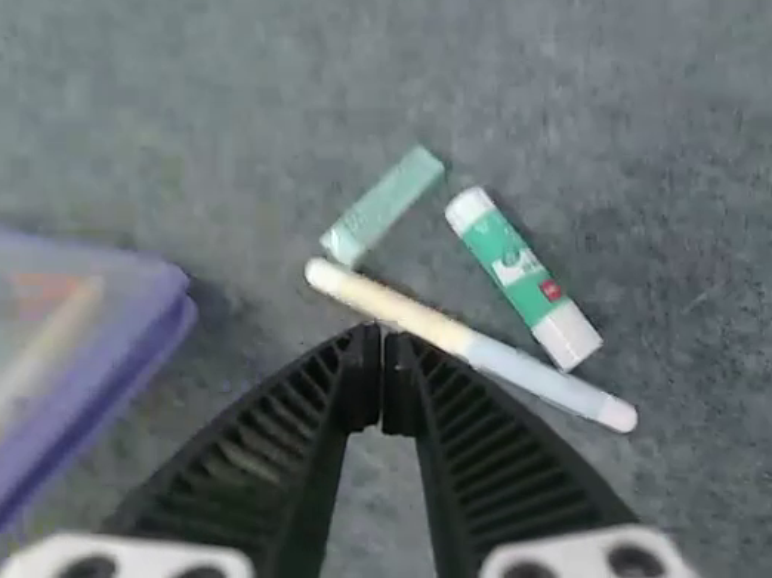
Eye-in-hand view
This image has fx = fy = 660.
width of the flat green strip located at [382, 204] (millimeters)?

19 millimeters

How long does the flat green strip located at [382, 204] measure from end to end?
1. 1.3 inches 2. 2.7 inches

2.

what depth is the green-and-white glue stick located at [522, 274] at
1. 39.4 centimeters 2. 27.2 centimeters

2.

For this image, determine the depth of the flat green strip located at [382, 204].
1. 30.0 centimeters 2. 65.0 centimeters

1.

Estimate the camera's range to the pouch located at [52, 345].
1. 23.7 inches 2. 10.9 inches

2.

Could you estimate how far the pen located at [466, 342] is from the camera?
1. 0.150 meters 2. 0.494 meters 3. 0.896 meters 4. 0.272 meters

4.

